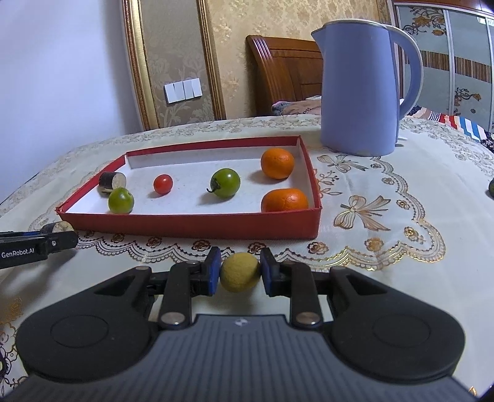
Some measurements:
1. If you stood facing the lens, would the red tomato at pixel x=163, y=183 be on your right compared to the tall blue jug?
yes
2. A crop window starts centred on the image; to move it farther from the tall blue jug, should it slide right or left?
left
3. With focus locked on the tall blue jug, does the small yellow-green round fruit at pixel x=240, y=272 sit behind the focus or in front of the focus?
in front of the focus
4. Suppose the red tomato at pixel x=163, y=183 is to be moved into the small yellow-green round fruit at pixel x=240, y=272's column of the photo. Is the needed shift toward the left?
no
